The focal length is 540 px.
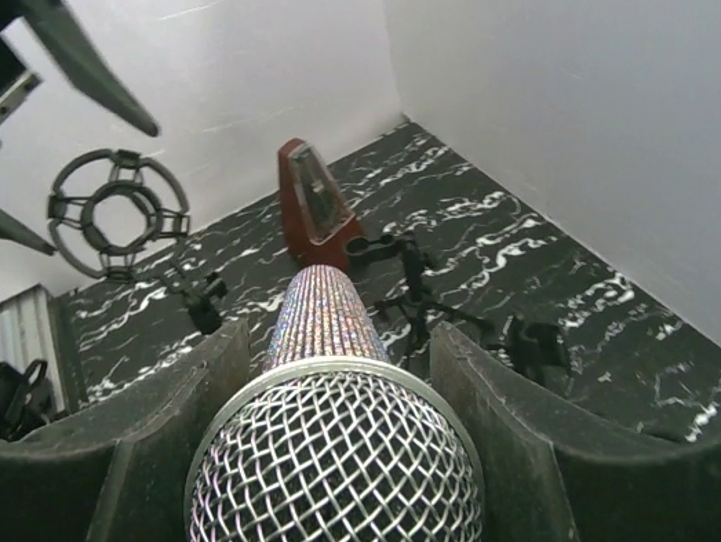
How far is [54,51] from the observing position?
0.282m

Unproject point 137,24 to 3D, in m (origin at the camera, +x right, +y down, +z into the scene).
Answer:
(-0.318, -0.351, 0.750)

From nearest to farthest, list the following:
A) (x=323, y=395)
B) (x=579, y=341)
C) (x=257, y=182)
(x=323, y=395) → (x=579, y=341) → (x=257, y=182)

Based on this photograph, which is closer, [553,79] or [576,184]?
[553,79]

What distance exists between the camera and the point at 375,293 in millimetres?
785

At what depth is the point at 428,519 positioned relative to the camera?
0.272 feet

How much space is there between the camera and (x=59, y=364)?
801mm

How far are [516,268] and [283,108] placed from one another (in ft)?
1.606

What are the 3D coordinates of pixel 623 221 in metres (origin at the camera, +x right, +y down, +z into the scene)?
(0.334, -0.063, 0.691)

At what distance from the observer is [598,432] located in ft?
0.250

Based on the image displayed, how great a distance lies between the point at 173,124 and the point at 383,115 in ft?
1.363

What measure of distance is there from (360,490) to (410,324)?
25.79 inches

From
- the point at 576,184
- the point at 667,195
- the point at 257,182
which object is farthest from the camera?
the point at 257,182

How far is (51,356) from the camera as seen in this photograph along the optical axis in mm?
814

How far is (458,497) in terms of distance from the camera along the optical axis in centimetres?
8.8

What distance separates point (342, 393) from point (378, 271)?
72.0 centimetres

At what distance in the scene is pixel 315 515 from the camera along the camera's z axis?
0.080m

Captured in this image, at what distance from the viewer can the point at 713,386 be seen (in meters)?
0.611

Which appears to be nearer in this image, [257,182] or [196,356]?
[196,356]

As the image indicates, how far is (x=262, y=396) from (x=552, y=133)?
2.363ft

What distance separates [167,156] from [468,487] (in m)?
0.901

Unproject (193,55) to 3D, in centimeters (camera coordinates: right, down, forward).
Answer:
(-25.7, -33.1, 81.6)

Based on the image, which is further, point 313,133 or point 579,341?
point 313,133
